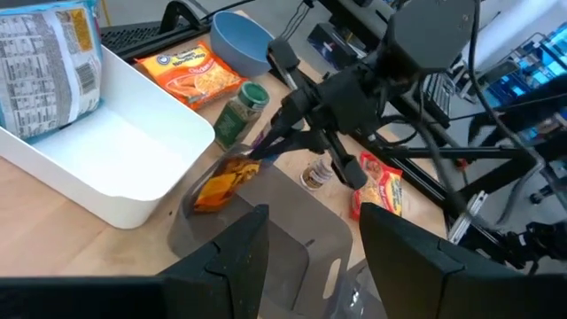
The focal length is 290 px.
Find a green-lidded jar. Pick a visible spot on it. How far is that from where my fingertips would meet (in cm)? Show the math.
Where the fingertips would meet: at (312, 212), depth ≈ 11.0 cm
Green-lidded jar: at (239, 112), depth ≈ 39.4 cm
Ahead = object depth − fingertip depth = 39.4 − 11.0 = 28.4 cm
Right of the fingertips ≈ -7.3 cm
Down from the fingertips ≈ -8.8 cm
Total distance = √(ahead² + right² + down²) = √(28.4² + (-7.3)² + (-8.8)²) = 30.6 cm
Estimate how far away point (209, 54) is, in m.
0.51
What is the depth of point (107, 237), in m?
0.29
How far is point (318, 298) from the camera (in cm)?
33.7
